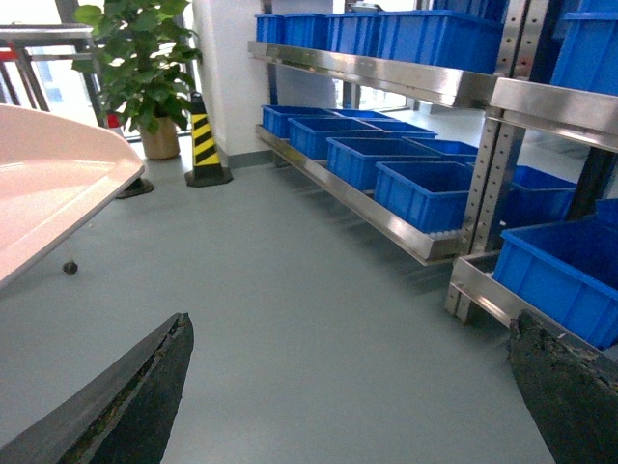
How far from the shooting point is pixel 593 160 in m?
1.456

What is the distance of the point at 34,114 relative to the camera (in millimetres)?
317

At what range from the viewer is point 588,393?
0.072 metres

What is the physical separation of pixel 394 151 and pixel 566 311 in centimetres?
129.2

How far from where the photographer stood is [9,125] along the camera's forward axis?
31.4cm

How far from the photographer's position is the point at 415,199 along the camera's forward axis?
1401 mm

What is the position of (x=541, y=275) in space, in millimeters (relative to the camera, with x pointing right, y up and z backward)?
(593, -84, -1013)

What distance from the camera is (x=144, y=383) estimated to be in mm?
75

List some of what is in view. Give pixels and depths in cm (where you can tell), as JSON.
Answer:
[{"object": "potted plant", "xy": [146, 58]}, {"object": "yellow-black cone", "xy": [205, 145]}, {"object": "shelf", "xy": [386, 217], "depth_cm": 151.8}]

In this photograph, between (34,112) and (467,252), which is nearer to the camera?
(34,112)

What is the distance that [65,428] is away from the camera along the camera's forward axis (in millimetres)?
64

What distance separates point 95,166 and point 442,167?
1.629m

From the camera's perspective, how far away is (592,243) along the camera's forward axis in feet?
4.226

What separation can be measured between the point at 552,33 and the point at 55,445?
1.267 m

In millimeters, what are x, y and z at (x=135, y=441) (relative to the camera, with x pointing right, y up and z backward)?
(-35, -38, -74)

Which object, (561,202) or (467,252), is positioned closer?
(467,252)

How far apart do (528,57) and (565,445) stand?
118.9 cm

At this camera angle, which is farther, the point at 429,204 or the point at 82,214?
the point at 429,204
